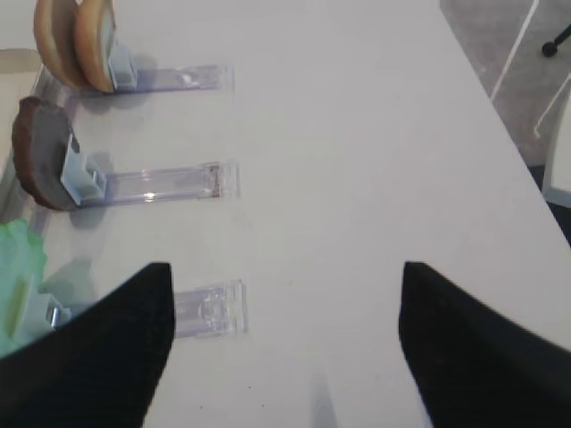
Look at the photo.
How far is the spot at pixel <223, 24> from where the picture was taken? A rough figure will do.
Approximately 55 cm.
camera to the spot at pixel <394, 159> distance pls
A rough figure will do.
Approximately 42 cm.
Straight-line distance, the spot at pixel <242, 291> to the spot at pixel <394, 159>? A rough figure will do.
Approximately 19 cm.
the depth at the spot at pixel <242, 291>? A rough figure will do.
Approximately 34 cm.
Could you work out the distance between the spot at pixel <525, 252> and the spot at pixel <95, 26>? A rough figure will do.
Approximately 42 cm.
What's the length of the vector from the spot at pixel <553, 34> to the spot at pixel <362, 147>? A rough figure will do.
Approximately 201 cm.
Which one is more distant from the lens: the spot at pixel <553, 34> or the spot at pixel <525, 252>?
The spot at pixel <553, 34>.
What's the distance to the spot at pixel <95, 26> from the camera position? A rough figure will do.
Approximately 40 cm.
